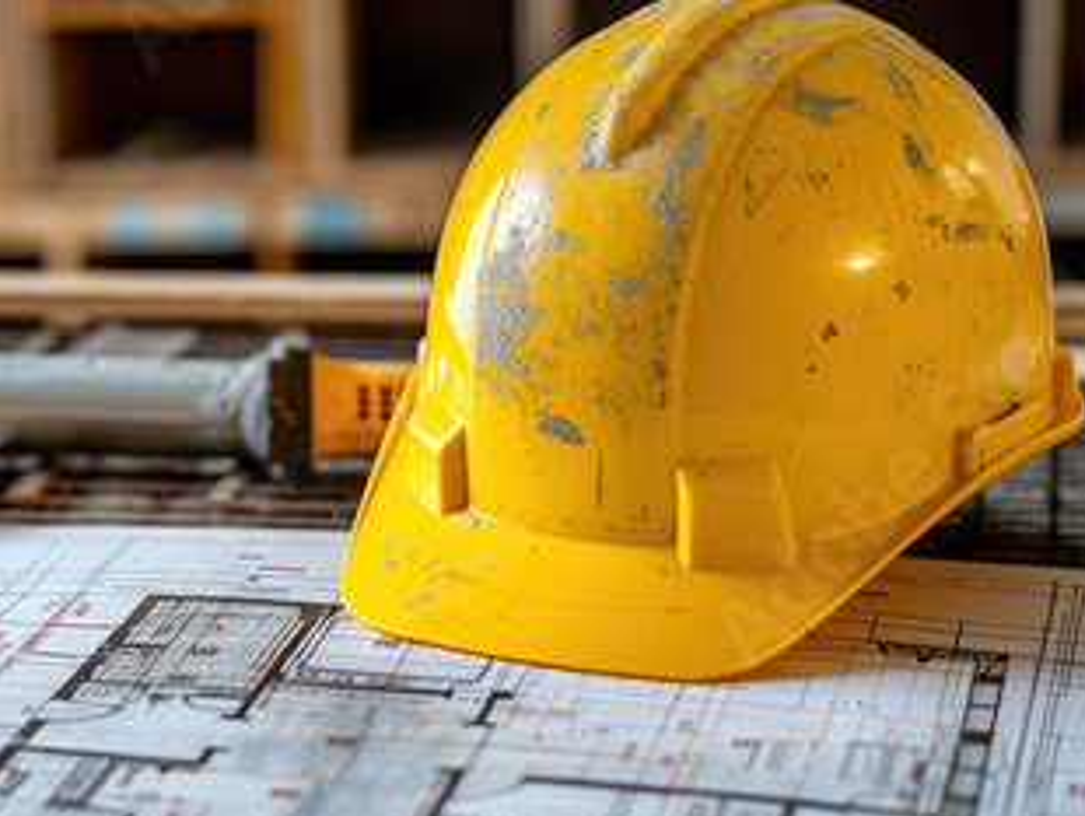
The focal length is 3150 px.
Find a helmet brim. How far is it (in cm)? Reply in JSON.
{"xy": [610, 579], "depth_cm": 108.7}
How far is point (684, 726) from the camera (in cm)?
102.8
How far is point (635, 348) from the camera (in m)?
1.08
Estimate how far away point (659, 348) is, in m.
1.07
